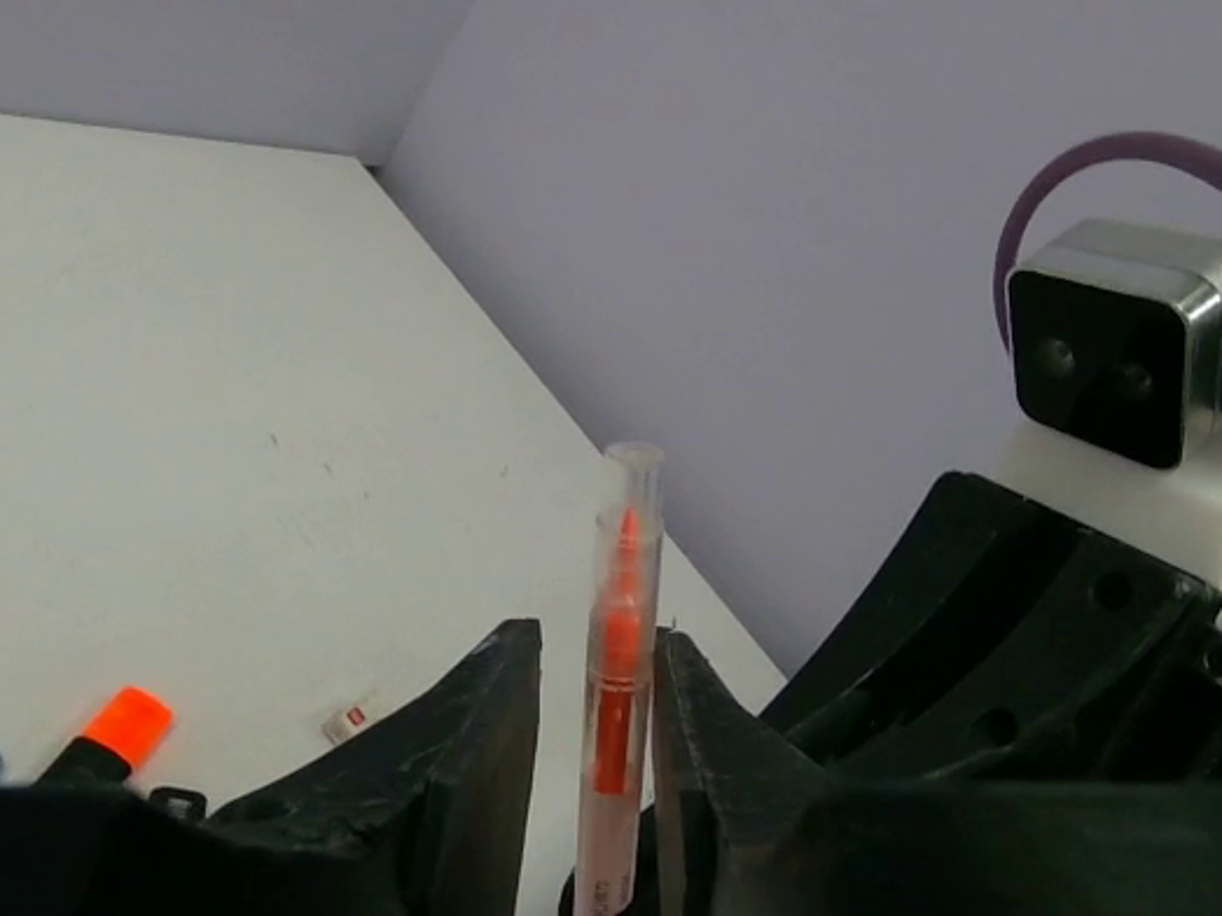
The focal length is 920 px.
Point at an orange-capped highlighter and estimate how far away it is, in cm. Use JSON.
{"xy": [129, 725], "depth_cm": 39.5}
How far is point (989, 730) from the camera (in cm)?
16.9
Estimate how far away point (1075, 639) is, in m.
0.17
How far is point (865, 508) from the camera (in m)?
0.73
